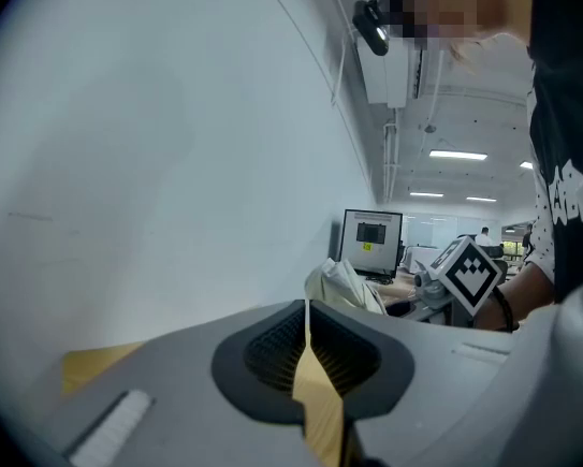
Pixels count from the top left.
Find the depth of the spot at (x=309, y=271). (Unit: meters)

Maybe 0.997 meters.

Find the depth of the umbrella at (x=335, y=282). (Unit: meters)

Maybe 0.204 meters.

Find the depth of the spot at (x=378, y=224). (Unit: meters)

Maybe 1.048 meters.

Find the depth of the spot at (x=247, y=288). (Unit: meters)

Maybe 0.566 meters.

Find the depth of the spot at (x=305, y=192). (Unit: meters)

Maybe 0.837 meters.

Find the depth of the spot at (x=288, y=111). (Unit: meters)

Maybe 0.612 meters.

